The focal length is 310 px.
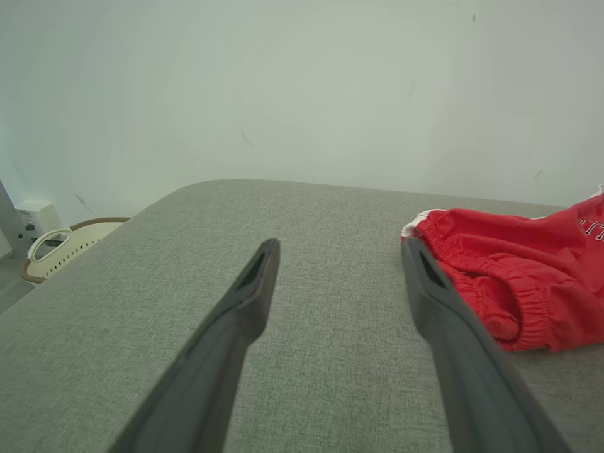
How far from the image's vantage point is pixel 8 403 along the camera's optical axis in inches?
7.29

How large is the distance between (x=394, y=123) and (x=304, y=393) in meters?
0.489

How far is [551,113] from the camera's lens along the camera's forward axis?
1.528 feet

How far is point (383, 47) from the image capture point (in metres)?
0.496

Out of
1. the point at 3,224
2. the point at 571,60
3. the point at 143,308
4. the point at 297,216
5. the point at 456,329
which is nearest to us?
the point at 456,329

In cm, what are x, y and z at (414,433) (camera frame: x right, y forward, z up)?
(6.0, 15.1, -11.1)

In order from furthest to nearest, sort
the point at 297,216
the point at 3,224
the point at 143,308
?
the point at 3,224
the point at 297,216
the point at 143,308

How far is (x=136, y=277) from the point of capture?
0.276m

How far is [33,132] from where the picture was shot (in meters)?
0.718

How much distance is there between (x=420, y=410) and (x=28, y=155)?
94.6cm

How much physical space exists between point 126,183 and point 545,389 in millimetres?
793

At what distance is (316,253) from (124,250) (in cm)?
19.2

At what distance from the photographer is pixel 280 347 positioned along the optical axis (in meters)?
0.202

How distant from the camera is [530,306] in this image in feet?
0.523

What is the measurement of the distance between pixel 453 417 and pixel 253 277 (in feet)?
0.203

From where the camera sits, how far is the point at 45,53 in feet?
2.089

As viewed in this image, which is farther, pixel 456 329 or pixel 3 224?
pixel 3 224

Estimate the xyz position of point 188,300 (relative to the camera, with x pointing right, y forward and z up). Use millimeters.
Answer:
(-88, 244, -57)

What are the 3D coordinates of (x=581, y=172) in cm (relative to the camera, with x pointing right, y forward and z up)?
(50.4, 48.9, 10.0)

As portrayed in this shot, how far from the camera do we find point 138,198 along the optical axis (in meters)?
0.724

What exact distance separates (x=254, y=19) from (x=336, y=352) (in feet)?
1.821

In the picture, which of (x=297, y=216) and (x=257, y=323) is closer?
(x=257, y=323)

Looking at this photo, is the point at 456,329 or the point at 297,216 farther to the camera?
the point at 297,216
